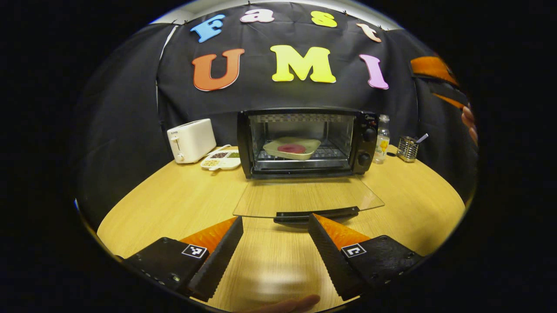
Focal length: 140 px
The picture puts pixel x=175, y=216 at a depth of 214 mm.
The picture puts the white toaster at x=191, y=139 at a depth of 428 mm.
The picture puts pixel x=351, y=234 at a depth of 89 mm.
The picture puts the red food at x=291, y=148 at a depth of 378 mm.
The picture puts pixel x=169, y=145 at a depth of 682 mm.
The picture puts the oven door at x=307, y=195 at a depth of 286 mm.
Between pixel x=177, y=159 and the bottle at x=382, y=139, the object deeper in the scene is pixel x=177, y=159.
